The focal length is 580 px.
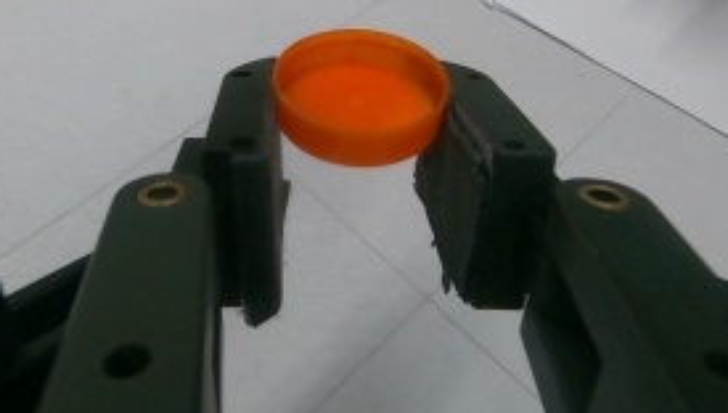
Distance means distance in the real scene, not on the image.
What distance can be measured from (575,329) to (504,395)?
72mm

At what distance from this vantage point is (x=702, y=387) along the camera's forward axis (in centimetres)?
5.5

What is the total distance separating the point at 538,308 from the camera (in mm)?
86

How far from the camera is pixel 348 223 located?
16.9 centimetres

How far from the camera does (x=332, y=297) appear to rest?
15.7 centimetres

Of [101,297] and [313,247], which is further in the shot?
[313,247]

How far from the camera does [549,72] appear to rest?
203 millimetres

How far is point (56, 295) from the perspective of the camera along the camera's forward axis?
72mm

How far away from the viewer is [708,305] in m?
0.065

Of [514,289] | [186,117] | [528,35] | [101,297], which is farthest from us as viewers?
[528,35]

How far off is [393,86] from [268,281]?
0.046 m

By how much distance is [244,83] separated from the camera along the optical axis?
101 millimetres

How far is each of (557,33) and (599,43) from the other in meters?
0.015

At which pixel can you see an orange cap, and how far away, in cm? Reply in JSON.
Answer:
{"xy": [361, 93], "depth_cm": 10.6}

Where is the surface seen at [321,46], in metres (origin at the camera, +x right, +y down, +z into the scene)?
(-0.008, -0.031, 0.111)

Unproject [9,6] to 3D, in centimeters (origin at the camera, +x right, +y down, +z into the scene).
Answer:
(-14.1, -8.0, 21.1)

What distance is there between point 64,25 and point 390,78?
0.529ft

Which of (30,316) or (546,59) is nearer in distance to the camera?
(30,316)
